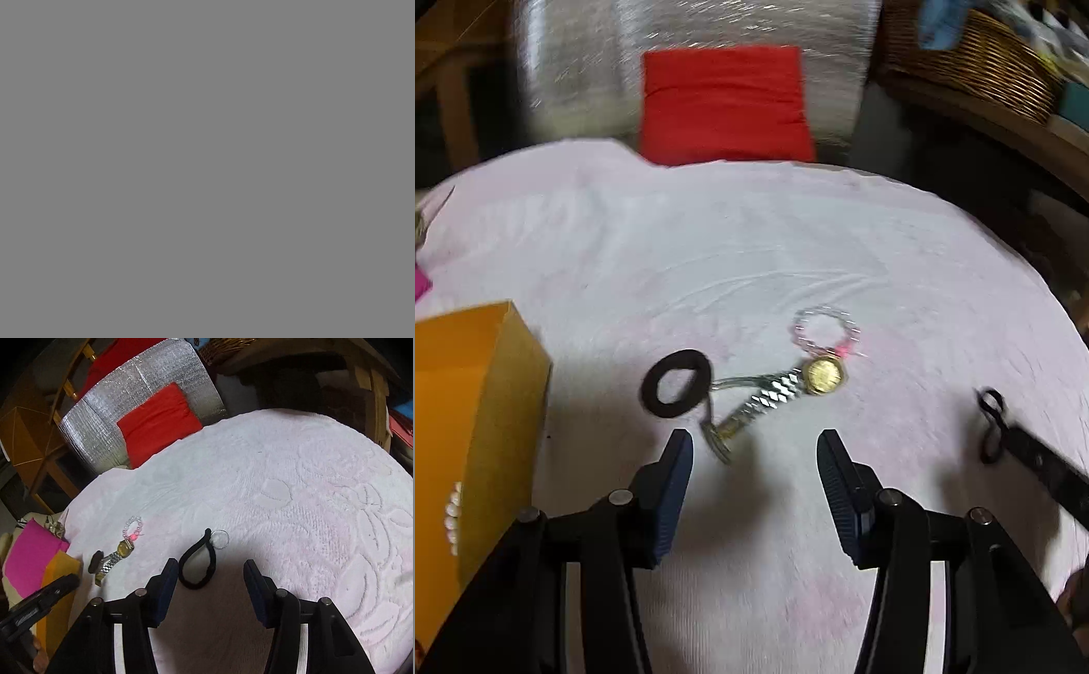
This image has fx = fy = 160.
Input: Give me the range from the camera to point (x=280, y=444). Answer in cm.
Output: 23.3 centimetres
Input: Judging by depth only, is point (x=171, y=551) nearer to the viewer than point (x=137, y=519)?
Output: Yes
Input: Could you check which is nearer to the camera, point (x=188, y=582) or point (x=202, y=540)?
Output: Point (x=188, y=582)
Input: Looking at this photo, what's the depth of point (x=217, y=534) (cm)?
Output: 17.1 centimetres
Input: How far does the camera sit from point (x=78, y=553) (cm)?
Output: 33.8 centimetres
